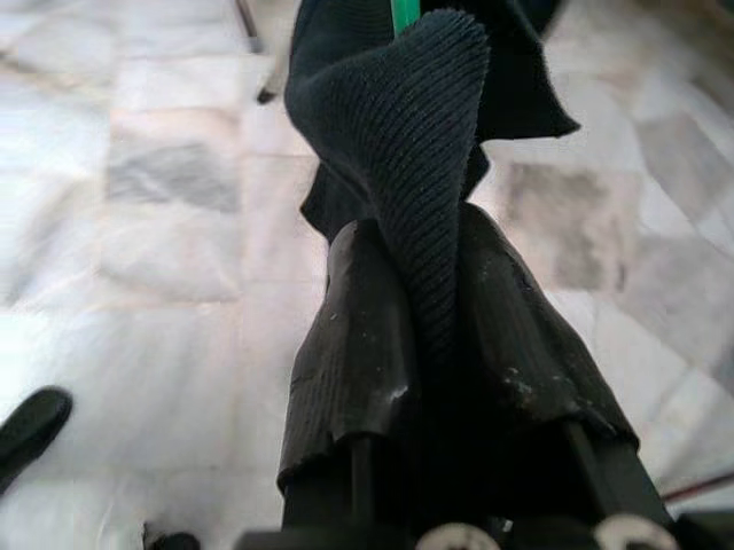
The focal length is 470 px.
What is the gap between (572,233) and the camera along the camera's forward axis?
100.9 centimetres

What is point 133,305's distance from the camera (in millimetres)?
791

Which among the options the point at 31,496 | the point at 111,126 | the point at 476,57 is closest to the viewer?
the point at 476,57

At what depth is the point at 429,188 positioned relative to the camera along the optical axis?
0.211 feet

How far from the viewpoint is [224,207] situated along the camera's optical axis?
0.887 m

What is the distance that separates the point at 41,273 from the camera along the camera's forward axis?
784mm

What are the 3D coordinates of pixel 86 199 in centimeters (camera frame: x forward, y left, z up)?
(84.8, 51.6, 12.8)

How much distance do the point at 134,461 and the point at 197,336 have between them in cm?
20.9

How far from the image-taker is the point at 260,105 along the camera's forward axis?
0.985 metres

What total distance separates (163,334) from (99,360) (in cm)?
10.3

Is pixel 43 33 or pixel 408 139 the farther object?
pixel 43 33

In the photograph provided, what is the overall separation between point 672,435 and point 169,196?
105.9cm

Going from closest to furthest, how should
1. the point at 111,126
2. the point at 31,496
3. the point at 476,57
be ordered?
the point at 476,57
the point at 31,496
the point at 111,126

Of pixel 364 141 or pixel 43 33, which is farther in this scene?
pixel 43 33

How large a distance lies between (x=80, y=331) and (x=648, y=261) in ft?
3.688

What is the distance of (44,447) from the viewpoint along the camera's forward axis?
677mm

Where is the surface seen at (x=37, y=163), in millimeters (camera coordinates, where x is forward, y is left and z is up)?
(858, 613, 198)

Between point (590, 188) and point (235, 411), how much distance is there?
0.892 meters

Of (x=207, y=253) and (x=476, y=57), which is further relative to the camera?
(x=207, y=253)

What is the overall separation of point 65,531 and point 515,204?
3.192ft

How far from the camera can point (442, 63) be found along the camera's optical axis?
64mm

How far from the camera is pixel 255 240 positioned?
2.869ft

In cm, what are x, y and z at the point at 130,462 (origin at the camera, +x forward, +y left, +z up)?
(69.6, 35.8, -29.1)
